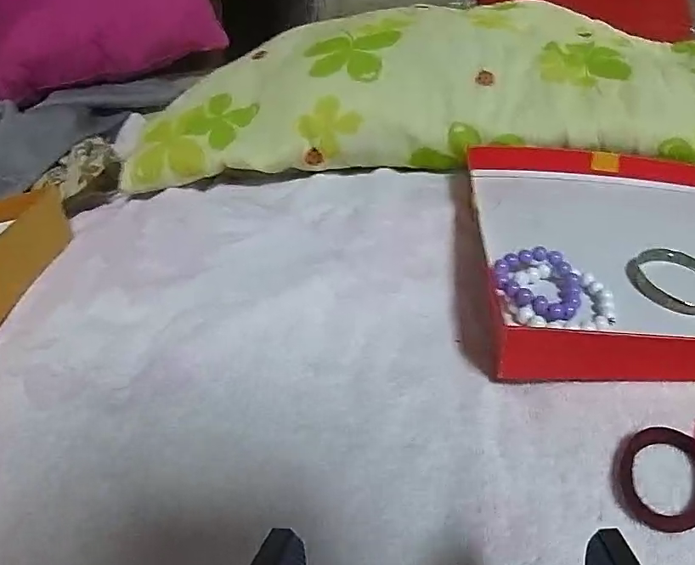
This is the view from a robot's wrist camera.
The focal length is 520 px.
The green flowered pillow seen at (485, 85) appears at a camera distance of 17.9 inches.
The shallow red tray seen at (689, 361) appears at a camera distance of 8.5 inches.
The spot at (151, 170) appears at a camera distance of 20.0 inches.
The spot at (406, 484) appears at a camera distance of 7.8 inches.
The spot at (692, 330) appears at a camera distance of 10.0 inches.
The spot at (166, 446) appears at a camera distance of 9.0 inches.
The spot at (621, 157) is at a depth of 16.7 inches.
